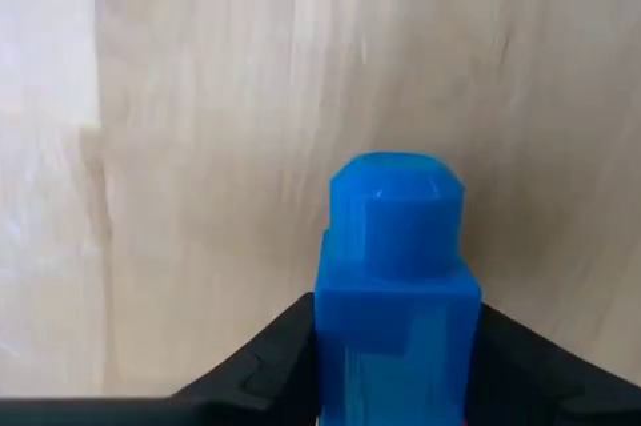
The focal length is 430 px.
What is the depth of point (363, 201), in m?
0.079
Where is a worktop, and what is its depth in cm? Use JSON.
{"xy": [607, 173], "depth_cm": 10.7}
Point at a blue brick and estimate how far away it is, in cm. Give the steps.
Position in the image: (395, 320)
Edges: (313, 298), (480, 298)
Size in the image = 480 − 313 = 167 px
Actual size ≈ 3.1 cm
Depth = focal length × actual size / size in the image = 430 × 3.1 / 167 = 8.0 cm
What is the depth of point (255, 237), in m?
0.118
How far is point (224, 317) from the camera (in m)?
0.127
